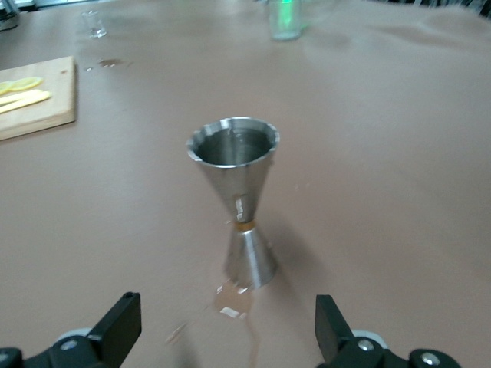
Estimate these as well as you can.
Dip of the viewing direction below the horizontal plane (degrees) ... 40°
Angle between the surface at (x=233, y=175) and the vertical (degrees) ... 11°
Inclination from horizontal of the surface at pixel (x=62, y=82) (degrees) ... 0°
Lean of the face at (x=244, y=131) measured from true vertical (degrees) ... 22°
